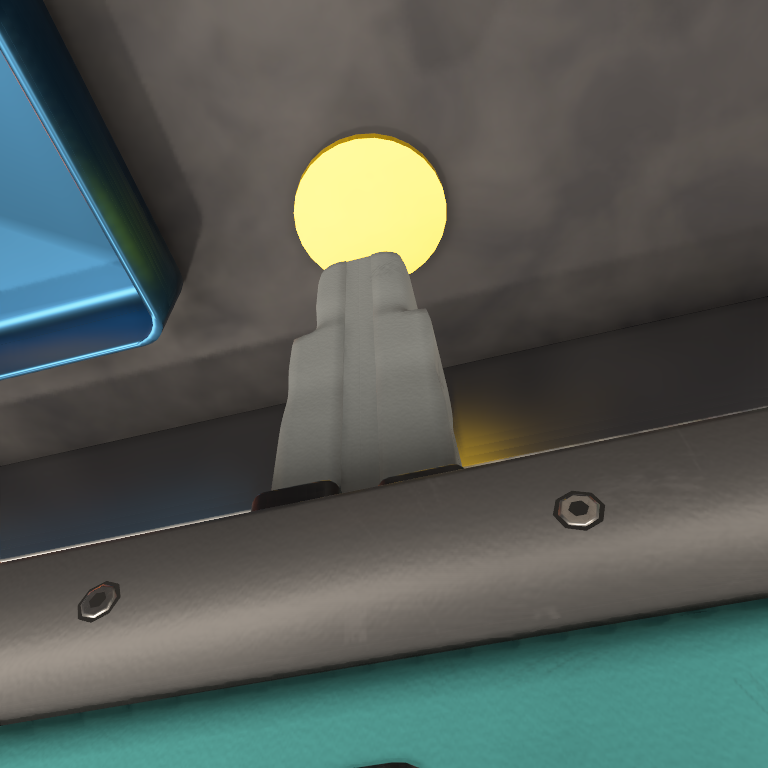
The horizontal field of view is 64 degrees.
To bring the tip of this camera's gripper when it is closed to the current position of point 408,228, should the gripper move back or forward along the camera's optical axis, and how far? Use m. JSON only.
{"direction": "forward", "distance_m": 0.063}

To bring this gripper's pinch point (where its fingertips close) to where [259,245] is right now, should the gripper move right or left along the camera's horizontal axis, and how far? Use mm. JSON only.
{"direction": "left", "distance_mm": 41}

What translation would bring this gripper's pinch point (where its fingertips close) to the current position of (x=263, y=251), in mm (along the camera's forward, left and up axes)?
(72, 40, 26)

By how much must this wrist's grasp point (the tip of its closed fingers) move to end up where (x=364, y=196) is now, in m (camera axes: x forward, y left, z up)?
(0.055, 0.003, 0.040)

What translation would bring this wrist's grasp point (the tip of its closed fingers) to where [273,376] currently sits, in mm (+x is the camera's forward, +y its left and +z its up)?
(106, 42, -19)

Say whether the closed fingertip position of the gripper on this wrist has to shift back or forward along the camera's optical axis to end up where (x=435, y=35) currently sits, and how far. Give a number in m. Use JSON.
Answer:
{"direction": "forward", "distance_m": 0.032}

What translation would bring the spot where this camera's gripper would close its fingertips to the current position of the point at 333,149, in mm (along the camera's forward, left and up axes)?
(46, 13, 53)

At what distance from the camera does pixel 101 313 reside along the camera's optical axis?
22.7cm

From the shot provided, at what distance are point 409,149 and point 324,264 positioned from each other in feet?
0.163

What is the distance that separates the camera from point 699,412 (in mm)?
202

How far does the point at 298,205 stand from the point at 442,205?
0.049m

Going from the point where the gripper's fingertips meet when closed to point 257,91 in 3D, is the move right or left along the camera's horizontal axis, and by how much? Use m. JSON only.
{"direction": "left", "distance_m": 0.036}

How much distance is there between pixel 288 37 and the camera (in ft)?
0.596

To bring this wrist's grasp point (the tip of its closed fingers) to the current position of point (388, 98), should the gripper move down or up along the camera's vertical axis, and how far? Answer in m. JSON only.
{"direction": "up", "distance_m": 0.067}

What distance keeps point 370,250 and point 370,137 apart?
0.038 metres

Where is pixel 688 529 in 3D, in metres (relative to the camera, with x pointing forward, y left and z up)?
(0.055, -0.027, -0.013)

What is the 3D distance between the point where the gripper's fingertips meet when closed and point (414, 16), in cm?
9.0

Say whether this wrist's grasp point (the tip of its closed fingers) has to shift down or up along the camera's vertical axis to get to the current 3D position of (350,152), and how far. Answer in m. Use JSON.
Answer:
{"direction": "up", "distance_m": 0.052}

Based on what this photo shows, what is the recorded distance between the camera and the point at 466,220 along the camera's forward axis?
0.715 feet

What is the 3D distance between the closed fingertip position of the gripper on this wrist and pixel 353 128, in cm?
7.6
